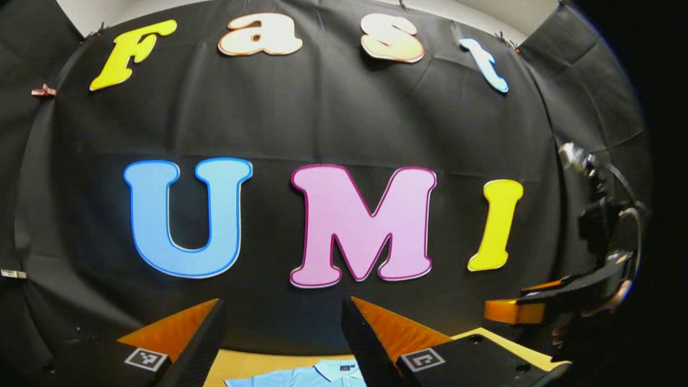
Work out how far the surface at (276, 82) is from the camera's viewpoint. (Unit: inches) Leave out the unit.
20.4
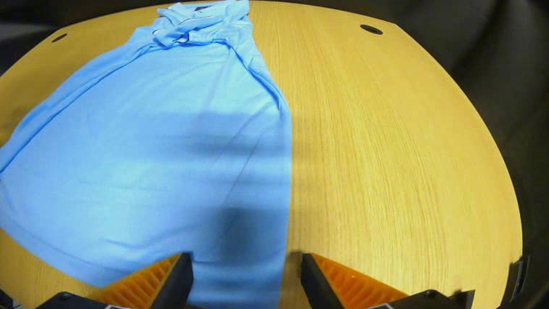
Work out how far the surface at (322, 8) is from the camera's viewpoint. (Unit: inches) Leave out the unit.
19.2
